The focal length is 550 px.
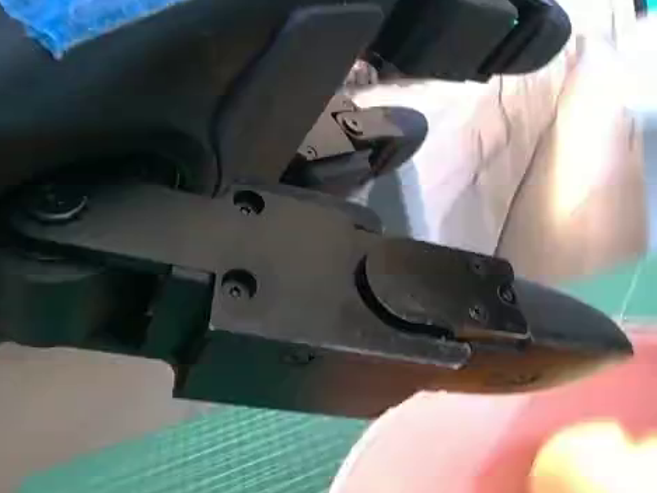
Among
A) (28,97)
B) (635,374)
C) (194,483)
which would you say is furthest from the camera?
(194,483)

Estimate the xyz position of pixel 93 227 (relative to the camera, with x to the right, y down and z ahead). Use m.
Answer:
(-0.026, -0.002, 0.062)

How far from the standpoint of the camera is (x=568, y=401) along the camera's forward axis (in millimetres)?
238

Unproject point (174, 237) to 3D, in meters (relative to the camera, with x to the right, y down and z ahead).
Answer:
(-0.018, -0.001, 0.067)

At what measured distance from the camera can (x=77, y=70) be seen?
5.4cm

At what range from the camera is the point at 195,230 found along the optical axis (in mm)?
68

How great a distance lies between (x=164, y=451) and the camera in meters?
0.40

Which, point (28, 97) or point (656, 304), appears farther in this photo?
point (656, 304)

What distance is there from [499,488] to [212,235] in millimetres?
207

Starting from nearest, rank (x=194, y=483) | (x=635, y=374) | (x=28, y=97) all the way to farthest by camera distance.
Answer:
1. (x=28, y=97)
2. (x=635, y=374)
3. (x=194, y=483)

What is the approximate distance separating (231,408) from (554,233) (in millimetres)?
1918

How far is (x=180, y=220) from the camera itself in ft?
0.22

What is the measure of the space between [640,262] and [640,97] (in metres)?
0.53

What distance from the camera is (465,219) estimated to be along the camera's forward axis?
175.8cm

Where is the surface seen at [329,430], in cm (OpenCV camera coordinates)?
(0.1, 12.3, 37.0)

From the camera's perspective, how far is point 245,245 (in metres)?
0.07

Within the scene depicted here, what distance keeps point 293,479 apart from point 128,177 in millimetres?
308

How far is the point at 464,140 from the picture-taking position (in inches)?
69.90

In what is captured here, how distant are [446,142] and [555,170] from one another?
1.36m

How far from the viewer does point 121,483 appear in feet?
1.23

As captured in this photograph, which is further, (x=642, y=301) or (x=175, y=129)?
(x=642, y=301)

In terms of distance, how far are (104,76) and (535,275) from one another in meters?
1.91

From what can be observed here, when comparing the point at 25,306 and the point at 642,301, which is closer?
the point at 25,306
